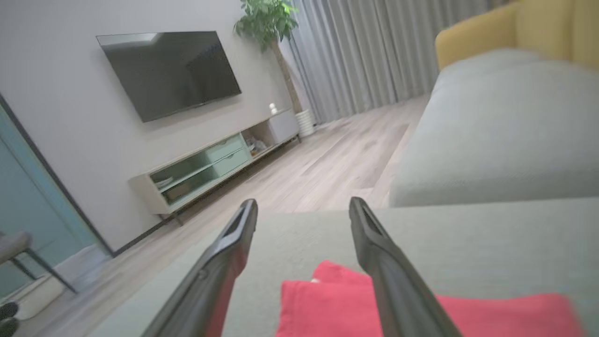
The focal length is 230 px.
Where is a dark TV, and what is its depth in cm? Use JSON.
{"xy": [171, 67], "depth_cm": 211.6}
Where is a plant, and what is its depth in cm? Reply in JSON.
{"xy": [267, 24], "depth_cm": 285.2}
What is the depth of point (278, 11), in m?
2.808
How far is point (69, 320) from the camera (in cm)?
124.5
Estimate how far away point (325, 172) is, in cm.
175.1
